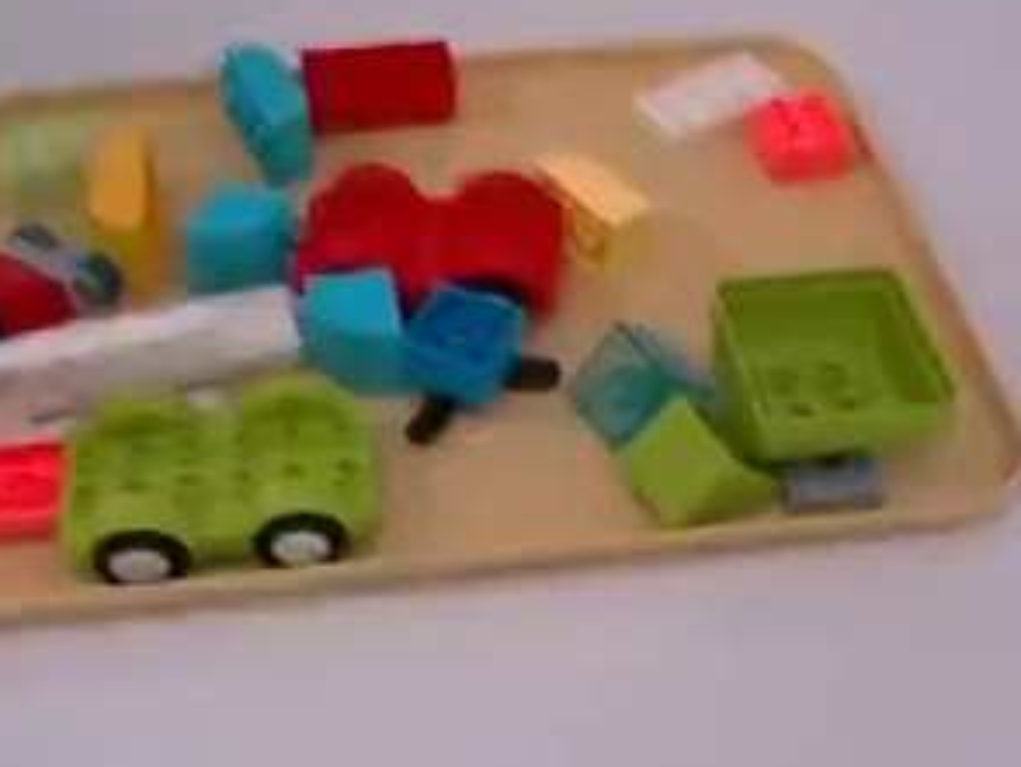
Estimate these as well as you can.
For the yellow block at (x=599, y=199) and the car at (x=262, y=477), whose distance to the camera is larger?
yellow block

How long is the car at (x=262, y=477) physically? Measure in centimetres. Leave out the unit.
9.4

